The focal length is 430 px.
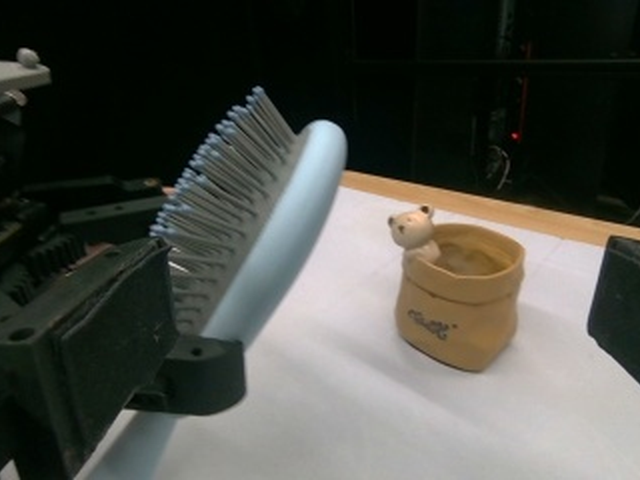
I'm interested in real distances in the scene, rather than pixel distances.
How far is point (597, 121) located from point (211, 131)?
1.288 meters

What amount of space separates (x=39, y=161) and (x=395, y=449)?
105.1 cm

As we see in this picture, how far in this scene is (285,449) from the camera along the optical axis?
25.4 cm

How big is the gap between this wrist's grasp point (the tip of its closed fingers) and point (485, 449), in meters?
0.186

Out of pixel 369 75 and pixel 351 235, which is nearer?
pixel 351 235

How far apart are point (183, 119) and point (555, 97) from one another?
1377mm

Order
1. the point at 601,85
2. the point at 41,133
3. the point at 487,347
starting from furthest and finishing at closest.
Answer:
the point at 601,85 > the point at 41,133 > the point at 487,347

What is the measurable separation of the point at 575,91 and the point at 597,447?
1.647 metres

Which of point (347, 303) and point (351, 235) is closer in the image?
point (347, 303)

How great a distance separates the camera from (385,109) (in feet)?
4.747

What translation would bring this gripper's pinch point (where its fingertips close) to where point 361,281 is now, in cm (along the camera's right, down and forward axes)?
(2.4, 3.4, 28.8)

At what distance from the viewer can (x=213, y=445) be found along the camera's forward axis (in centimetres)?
26.3

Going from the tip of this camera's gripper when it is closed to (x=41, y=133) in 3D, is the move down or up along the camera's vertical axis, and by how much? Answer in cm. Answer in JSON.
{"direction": "up", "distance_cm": 24.1}

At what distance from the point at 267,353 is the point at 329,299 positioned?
0.255 feet

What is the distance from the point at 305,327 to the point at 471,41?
1.511 metres

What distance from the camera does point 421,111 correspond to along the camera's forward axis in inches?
54.90

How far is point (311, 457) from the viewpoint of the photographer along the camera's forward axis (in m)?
0.246

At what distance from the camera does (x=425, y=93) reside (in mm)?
1374

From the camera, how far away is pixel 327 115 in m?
1.505

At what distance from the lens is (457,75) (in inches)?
46.12

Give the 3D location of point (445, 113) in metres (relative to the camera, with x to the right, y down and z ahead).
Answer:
(0.432, -0.438, 1.466)

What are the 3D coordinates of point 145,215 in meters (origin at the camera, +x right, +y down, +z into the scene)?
(-0.076, -0.011, 0.191)

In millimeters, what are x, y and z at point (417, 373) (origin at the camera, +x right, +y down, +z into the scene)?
(67, 91, 292)

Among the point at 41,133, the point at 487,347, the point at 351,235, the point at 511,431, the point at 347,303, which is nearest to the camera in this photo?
the point at 511,431

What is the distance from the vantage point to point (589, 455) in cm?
22.3

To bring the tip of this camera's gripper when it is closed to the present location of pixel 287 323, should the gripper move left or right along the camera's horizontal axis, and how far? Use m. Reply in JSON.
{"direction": "left", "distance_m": 0.041}

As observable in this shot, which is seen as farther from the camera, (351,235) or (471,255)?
(351,235)
